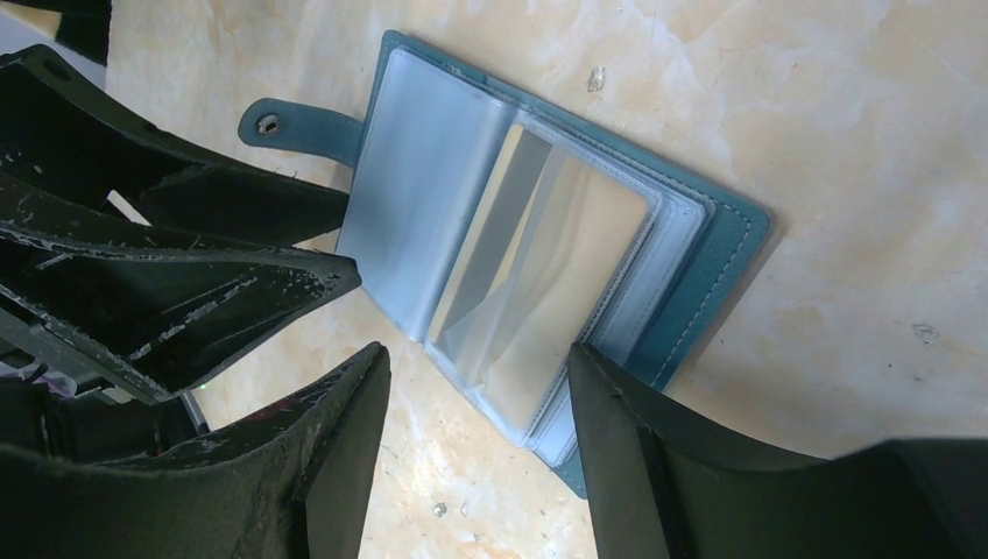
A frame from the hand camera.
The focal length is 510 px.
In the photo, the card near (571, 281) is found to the right of the gripper.
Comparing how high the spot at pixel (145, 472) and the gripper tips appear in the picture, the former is lower.
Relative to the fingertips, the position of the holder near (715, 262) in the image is higher.
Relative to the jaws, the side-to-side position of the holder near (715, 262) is 6.1 cm right.
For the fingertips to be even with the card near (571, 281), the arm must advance 1.8 cm.
